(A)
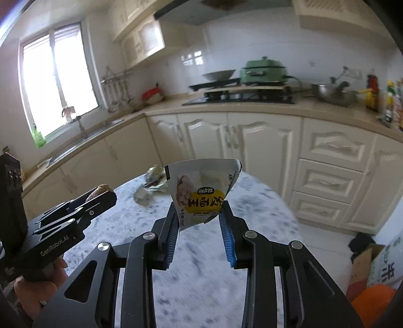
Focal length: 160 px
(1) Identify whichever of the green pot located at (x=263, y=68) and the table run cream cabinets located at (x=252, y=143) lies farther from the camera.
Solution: the table run cream cabinets
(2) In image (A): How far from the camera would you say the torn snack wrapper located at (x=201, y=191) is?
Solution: around 10.3 cm
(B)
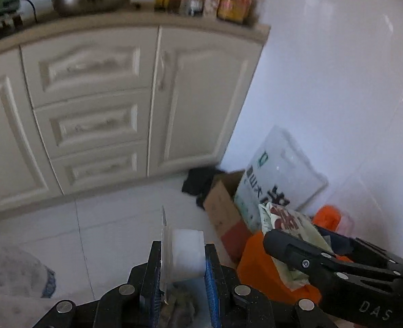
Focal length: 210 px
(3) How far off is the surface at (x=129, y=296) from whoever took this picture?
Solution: around 6.6 cm
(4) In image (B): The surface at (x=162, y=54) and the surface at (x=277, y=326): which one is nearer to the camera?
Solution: the surface at (x=277, y=326)
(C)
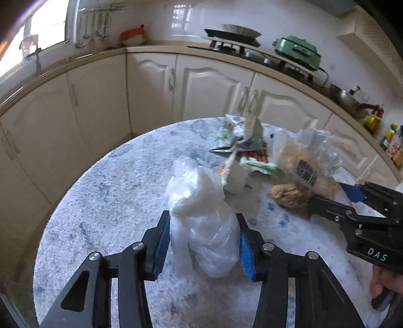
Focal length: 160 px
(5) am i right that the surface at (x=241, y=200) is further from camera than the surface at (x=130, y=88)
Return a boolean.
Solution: false
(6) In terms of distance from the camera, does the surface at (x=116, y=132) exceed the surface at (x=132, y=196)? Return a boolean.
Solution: true
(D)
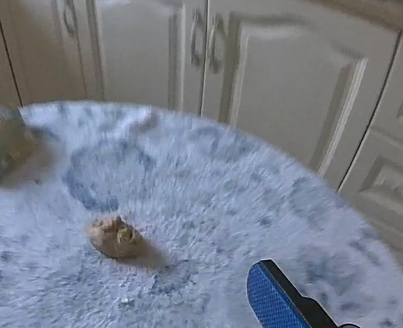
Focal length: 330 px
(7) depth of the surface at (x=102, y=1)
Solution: around 75.0 cm
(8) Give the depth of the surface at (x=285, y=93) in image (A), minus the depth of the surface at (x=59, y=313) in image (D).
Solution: 62.2 cm
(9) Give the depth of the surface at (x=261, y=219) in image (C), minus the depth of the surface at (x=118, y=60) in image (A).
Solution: -121.1 cm
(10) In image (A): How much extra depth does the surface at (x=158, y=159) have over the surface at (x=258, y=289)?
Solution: around 145.2 cm
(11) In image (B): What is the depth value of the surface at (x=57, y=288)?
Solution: around 58.5 cm
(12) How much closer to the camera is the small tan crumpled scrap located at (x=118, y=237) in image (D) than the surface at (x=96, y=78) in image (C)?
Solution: 44.2 cm
